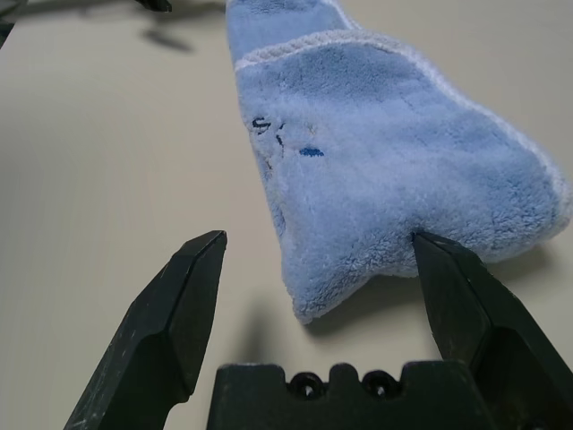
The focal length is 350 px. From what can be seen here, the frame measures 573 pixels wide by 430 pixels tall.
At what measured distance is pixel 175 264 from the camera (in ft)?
0.307

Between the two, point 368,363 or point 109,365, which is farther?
point 368,363

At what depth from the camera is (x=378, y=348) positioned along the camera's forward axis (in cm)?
12.0

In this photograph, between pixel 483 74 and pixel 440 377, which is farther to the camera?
pixel 483 74

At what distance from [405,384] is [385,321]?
0.225 feet

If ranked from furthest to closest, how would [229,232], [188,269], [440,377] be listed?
[229,232]
[188,269]
[440,377]

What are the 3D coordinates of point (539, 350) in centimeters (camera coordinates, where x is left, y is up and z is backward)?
(-5.0, -2.6, -6.8)

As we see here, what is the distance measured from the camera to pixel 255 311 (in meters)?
0.128

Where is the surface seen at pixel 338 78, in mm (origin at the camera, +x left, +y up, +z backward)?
(-27, 67, -170)

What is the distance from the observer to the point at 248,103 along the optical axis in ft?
0.528

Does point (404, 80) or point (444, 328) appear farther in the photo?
point (404, 80)

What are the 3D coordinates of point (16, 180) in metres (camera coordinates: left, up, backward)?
(0.136, 0.018, -0.178)

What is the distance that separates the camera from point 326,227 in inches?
4.59

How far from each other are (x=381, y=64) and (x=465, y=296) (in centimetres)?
12.7

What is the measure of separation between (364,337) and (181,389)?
0.212 feet

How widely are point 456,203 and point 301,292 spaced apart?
6.0 centimetres

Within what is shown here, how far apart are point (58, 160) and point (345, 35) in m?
0.162

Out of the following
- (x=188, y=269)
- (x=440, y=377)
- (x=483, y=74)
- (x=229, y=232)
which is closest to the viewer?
(x=440, y=377)

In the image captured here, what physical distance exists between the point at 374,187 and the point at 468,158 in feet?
0.130

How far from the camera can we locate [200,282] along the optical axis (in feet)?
0.320

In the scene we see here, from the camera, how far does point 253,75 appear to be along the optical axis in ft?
0.550

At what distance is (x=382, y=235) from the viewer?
0.116 meters

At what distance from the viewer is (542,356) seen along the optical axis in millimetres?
67
